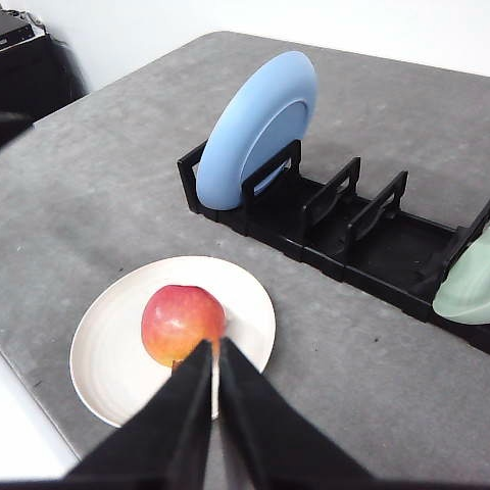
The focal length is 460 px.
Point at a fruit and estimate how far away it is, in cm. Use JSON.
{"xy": [180, 321], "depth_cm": 39.7}
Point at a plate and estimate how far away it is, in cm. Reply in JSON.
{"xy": [107, 358], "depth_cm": 45.5}
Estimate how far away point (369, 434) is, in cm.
37.0
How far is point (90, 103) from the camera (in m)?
0.925
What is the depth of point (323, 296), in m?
0.478
